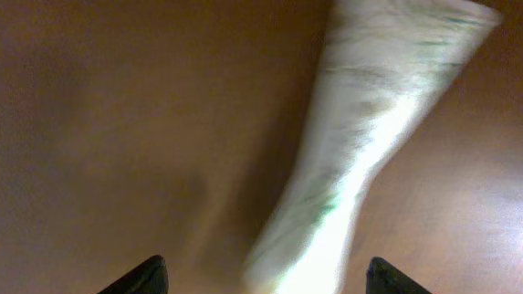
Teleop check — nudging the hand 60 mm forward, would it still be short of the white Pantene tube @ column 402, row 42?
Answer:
yes
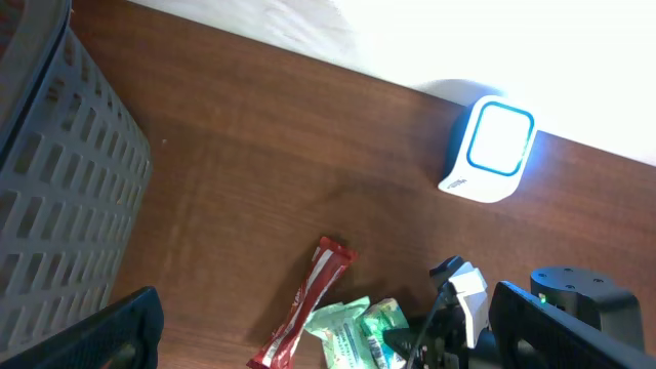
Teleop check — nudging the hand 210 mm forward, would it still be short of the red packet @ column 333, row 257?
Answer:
yes
